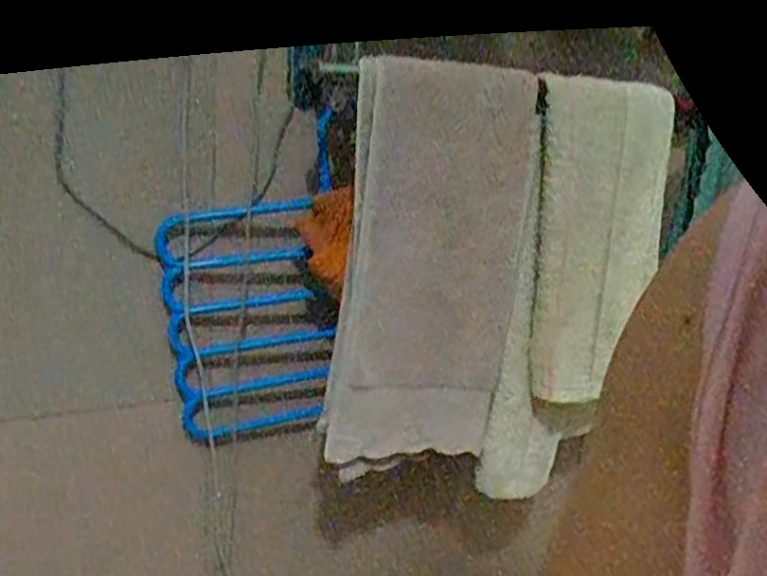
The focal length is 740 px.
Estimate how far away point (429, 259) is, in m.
0.61
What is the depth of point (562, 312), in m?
0.67
